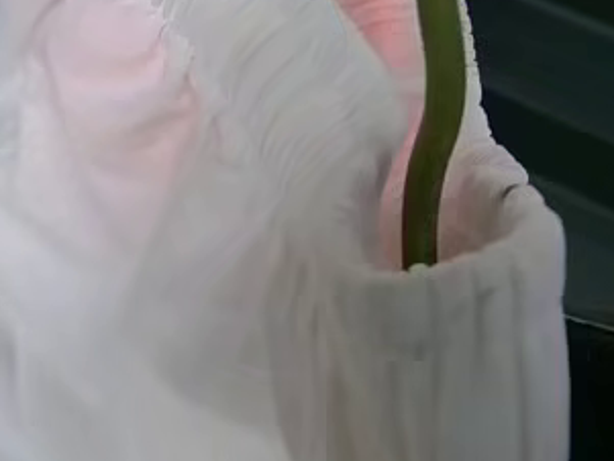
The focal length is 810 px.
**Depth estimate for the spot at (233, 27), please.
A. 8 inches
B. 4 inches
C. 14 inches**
B.

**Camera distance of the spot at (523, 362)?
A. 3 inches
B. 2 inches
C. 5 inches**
A.

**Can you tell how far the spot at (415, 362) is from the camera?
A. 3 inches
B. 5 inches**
A.

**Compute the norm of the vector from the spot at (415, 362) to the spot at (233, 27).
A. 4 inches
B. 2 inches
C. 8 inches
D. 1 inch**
B.

